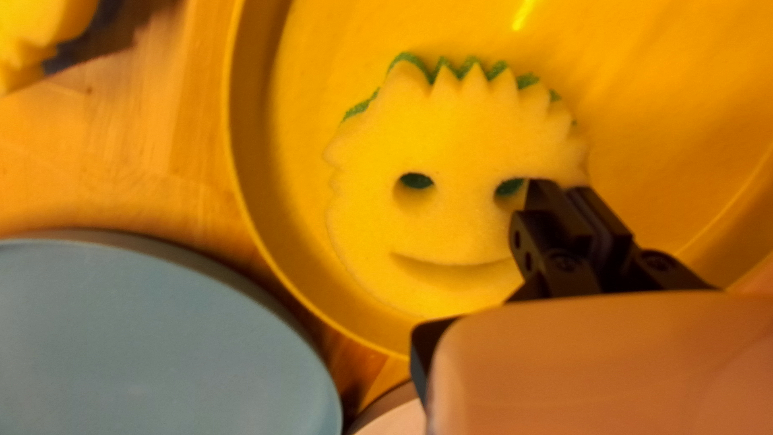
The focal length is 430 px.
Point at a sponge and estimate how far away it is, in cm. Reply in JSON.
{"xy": [455, 137], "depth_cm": 14.3}
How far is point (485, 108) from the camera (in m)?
0.139
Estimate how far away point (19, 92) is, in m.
0.170
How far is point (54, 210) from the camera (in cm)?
19.8
